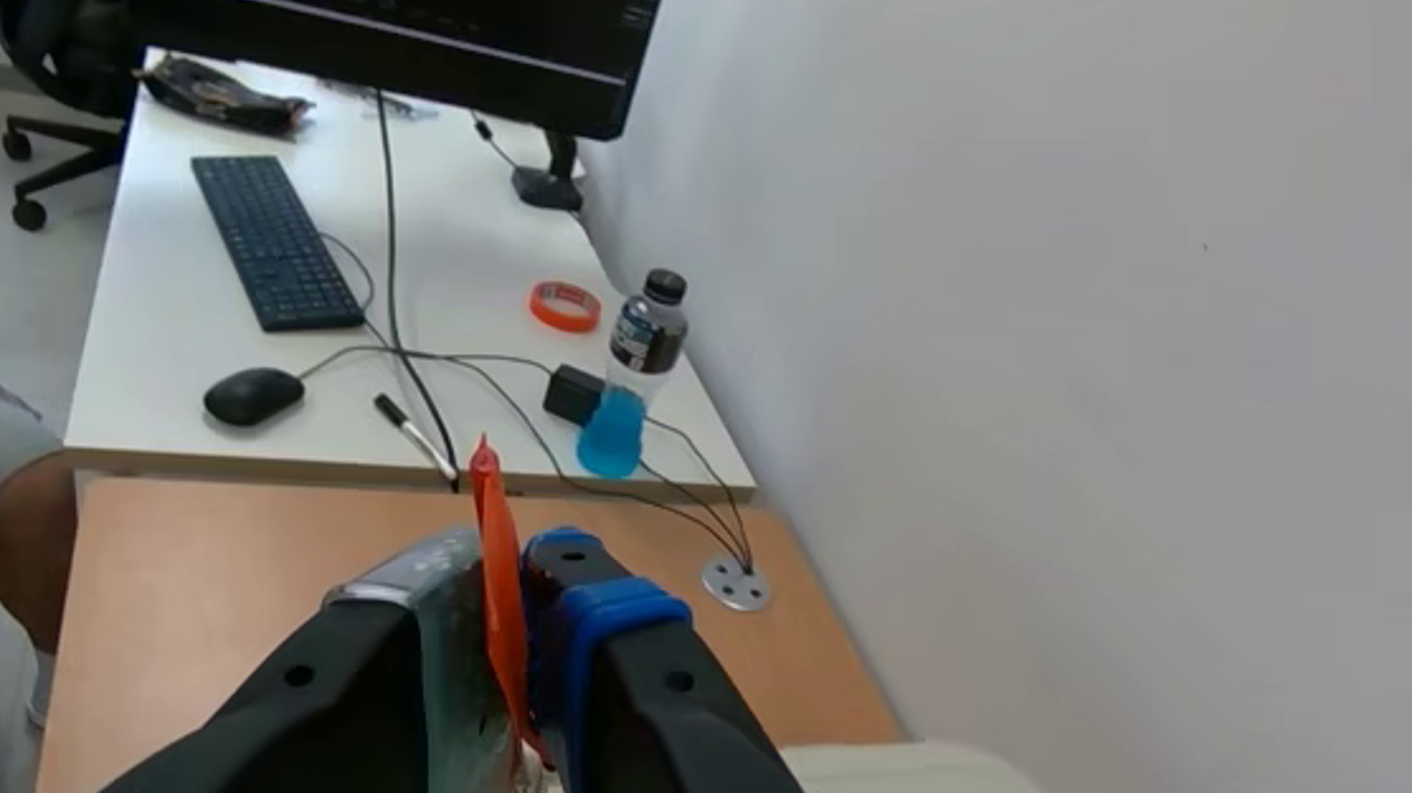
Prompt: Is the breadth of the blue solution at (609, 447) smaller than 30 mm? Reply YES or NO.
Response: NO

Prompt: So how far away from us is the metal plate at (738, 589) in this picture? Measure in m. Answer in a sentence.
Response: The z-distance from the camera to the metal plate at (738, 589) is 0.971 m.

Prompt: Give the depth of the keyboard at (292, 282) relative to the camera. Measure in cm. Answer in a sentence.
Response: The estimated depth of the keyboard at (292, 282) from the camera is 109.5 cm.

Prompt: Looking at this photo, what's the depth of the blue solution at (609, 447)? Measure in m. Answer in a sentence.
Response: The distance from the camera to the blue solution at (609, 447) is 1.021 m.

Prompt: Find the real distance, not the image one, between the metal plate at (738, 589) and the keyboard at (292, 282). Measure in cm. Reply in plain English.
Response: Straight-line distance, the metal plate at (738, 589) to the keyboard at (292, 282): 59.6 cm.

